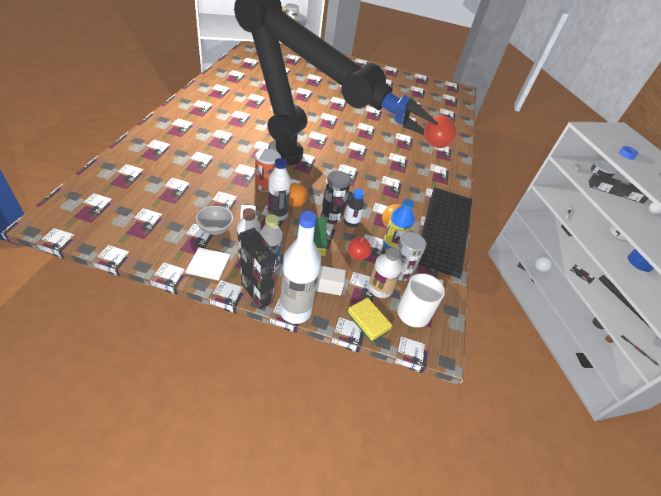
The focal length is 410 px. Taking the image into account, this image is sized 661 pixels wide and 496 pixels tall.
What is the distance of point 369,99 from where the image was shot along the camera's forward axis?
3.525 feet

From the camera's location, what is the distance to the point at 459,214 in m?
1.271

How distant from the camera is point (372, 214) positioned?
1.239 metres

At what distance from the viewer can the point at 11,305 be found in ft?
5.043

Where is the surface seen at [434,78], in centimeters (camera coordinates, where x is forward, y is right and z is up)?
(199.0, 50.4, 82.2)

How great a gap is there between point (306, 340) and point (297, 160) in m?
0.702

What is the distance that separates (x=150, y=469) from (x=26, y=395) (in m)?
0.492

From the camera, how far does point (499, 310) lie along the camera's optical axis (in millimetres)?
1850

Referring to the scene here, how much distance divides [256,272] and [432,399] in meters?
0.976

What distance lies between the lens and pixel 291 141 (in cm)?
130.8

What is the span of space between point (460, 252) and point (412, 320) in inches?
11.95

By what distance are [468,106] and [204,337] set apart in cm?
149.6

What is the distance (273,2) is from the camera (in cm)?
109.0

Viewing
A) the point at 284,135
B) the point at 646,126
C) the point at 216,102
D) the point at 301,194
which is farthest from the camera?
the point at 646,126

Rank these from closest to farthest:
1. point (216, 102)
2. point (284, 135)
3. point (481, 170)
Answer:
point (284, 135) < point (216, 102) < point (481, 170)

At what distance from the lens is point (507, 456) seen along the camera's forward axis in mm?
1410

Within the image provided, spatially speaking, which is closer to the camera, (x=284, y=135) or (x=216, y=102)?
(x=284, y=135)

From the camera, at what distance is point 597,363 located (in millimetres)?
1533

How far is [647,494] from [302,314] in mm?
1409

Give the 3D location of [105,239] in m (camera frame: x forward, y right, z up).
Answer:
(1.031, -0.568, 0.022)

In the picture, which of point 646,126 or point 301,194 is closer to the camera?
point 301,194

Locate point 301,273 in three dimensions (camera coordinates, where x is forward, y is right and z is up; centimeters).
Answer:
(80.8, -5.8, -5.0)
